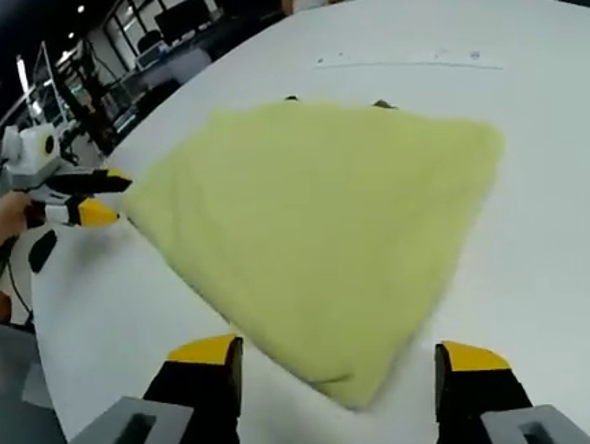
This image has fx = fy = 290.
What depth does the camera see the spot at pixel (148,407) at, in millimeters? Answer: Roughly 59 mm from the viewpoint.
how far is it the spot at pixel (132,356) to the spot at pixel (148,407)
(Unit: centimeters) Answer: Somewhere around 15.8 cm.
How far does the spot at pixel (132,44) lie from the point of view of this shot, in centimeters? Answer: The spot at pixel (132,44) sits about 446.8 cm away.
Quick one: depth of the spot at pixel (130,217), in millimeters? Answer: About 310 mm from the camera.
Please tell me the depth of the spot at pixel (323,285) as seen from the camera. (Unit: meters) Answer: I'd estimate 0.158 m.
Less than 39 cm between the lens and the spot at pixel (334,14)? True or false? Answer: false
